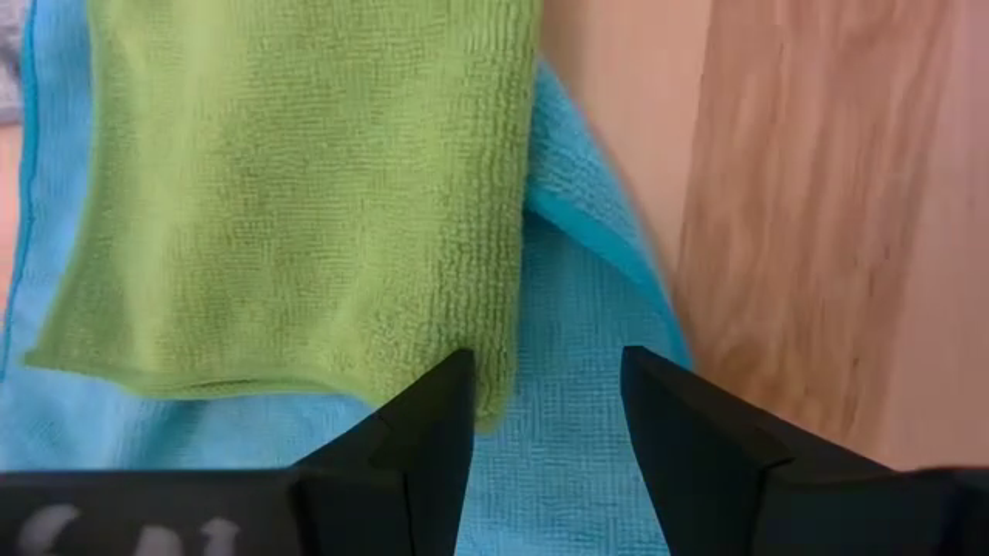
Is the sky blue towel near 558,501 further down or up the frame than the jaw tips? Down.
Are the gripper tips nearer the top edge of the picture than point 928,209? No.
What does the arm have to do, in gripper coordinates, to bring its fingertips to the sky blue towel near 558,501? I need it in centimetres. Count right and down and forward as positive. (0.5, 4.2, 0.6)
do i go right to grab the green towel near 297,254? No.
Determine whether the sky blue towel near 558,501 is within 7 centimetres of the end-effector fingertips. Yes.
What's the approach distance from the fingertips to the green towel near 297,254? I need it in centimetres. 3.7
